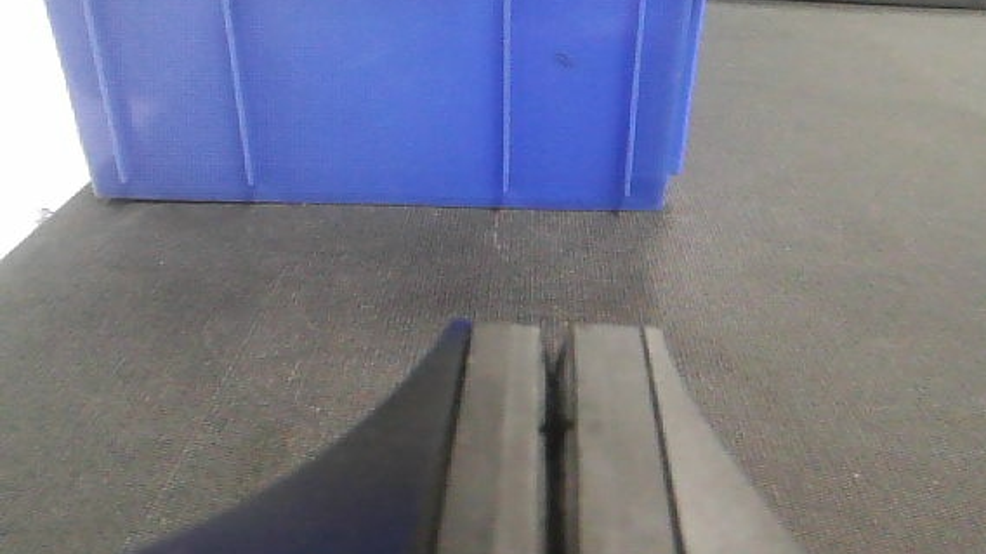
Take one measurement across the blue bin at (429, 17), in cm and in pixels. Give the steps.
Physical size ~ 31.2 cm
Endpoints: (49, 9), (700, 24)
Size in the image = sqrt((700 - 49)**2 + (24 - 9)**2) = 651 px
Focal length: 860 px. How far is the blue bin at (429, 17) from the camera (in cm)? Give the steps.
Distance = focal length * physical size / size in the image = 860 * 31.2 / 651 = 41.2 cm
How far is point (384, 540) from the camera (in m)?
0.07
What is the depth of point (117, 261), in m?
0.40
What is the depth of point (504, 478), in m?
0.08
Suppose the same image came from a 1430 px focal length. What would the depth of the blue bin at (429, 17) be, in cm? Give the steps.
Distance = focal length * physical size / size in the image = 1430 * 31.2 / 651 = 68.5 cm
